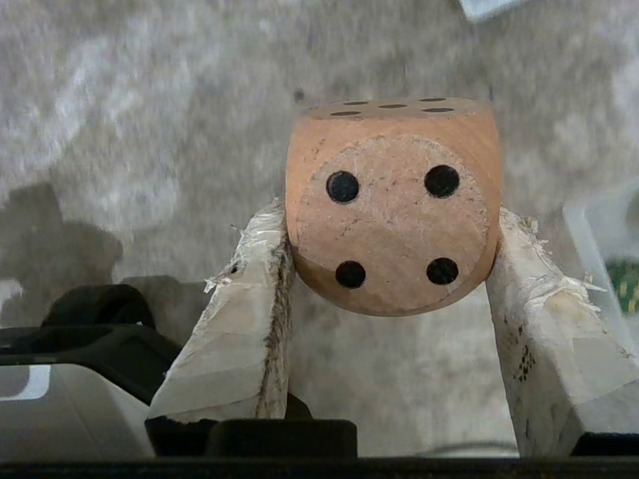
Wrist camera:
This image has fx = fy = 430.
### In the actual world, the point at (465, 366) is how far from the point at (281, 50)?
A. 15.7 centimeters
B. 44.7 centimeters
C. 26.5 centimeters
B.

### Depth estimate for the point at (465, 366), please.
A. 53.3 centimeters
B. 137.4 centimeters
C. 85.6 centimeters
A.

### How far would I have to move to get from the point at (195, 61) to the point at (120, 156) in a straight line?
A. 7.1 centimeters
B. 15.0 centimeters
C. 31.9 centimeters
B.

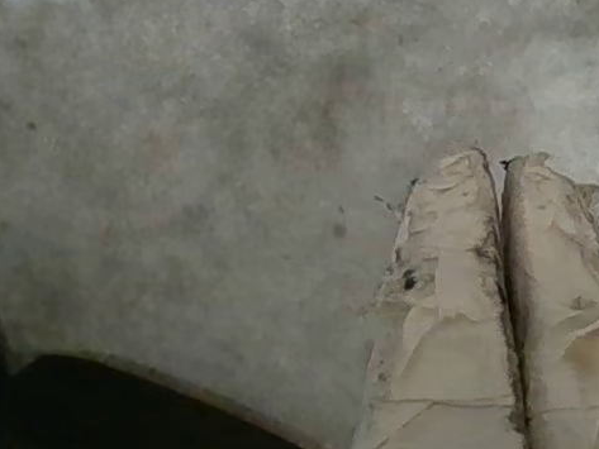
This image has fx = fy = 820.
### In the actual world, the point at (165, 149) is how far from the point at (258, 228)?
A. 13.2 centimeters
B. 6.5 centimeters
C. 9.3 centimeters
B.

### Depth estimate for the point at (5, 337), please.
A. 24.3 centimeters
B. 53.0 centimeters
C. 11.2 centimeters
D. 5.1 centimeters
B.

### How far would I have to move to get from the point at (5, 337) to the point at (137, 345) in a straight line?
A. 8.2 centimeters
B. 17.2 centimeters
A.

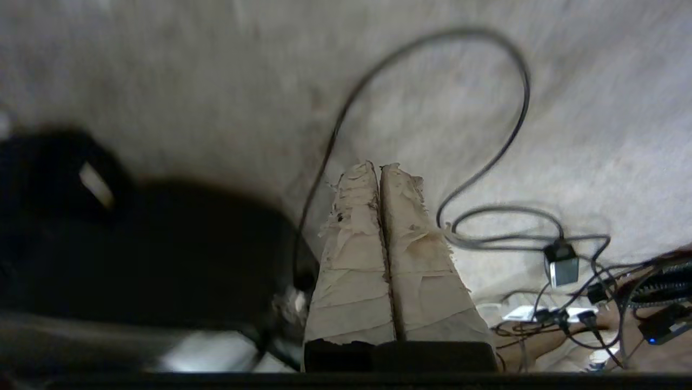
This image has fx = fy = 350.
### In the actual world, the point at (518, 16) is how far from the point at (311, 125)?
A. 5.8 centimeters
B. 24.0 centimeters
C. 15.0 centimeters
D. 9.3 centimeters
B.

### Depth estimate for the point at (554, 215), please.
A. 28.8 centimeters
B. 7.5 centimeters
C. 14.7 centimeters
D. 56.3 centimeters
D.

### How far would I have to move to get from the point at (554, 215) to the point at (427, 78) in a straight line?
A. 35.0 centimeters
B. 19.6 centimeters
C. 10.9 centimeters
A.

